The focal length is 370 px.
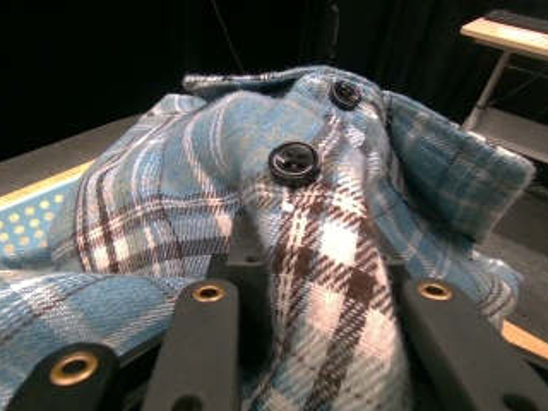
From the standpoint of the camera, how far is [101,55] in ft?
4.98

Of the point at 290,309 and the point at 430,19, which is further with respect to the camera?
the point at 430,19

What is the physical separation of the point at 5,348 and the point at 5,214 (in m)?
0.33

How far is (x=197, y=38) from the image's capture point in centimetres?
164.9

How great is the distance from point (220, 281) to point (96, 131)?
189.2 cm

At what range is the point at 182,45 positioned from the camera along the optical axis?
5.526 feet

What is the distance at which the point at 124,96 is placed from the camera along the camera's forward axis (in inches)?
67.94

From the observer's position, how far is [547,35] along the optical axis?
4.619ft

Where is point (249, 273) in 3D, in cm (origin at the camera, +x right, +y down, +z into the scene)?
(-0.5, 1.4, 7.9)

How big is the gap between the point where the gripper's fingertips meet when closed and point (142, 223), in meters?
0.06

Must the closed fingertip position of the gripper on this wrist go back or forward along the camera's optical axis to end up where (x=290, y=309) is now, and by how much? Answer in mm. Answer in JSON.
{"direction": "back", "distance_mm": 38}

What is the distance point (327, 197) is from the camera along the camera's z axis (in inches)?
3.42

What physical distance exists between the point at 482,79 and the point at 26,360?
215.3 centimetres

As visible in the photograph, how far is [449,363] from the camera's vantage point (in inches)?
2.23

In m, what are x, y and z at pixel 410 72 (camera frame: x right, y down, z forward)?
(0.732, -0.715, 2.021)

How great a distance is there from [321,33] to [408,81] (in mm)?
774

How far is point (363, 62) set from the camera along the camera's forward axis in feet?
6.62

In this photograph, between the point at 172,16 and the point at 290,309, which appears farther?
the point at 172,16

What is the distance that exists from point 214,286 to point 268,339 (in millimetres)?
16

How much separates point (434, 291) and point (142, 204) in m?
0.11

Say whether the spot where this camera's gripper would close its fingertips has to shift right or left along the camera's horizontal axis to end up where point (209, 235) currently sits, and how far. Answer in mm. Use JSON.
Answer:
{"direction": "left", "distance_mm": 26}

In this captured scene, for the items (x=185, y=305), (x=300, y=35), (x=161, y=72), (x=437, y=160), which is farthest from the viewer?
(x=161, y=72)

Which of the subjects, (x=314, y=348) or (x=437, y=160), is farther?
(x=437, y=160)

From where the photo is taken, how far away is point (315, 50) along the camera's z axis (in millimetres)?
1539

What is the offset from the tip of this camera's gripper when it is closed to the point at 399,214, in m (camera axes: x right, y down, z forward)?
(0.038, -0.005, 0.018)

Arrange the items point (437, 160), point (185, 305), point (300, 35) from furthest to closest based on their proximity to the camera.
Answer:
1. point (300, 35)
2. point (437, 160)
3. point (185, 305)

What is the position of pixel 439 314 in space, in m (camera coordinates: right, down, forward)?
(0.030, 0.020, 0.067)
